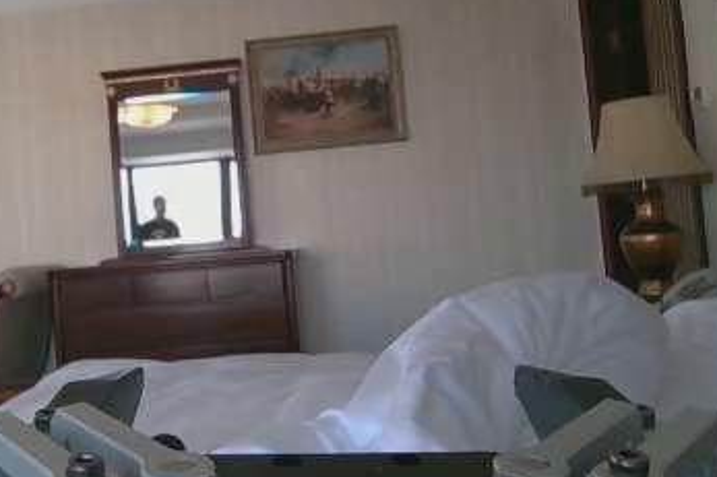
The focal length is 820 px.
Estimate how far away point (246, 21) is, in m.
4.273
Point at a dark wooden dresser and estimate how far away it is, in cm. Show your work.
Position in the image: (170, 308)
Edges: (54, 314), (294, 298)
Apparent size = sqrt((294 - 54)^2 + (314 - 298)^2) = 241 px
True size: about 112.2 cm
Depth = focal length * true size / apparent size = 820 * 112.2 / 241 = 381.8 cm
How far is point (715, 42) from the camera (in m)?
2.713
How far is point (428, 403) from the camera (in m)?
0.686
